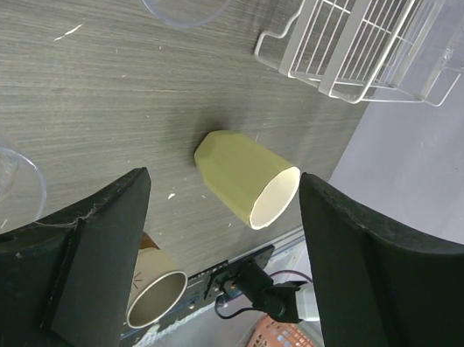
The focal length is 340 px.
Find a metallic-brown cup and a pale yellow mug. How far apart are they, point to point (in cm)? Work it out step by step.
Metallic-brown cup: pixel (154, 294), depth ≈ 40.2 cm
Pale yellow mug: pixel (246, 177), depth ≈ 35.9 cm
Gap in the image plane ≈ 17.8 cm
Depth gap = 40.2 - 35.9 = 4.3 cm
Straight-line distance = sqrt(gap in the image plane^2 + depth gap^2) = sqrt(17.8^2 + 4.3^2) = 18.3 cm
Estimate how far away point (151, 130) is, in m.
0.356
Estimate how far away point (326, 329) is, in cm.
10.9
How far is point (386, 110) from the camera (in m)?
0.799
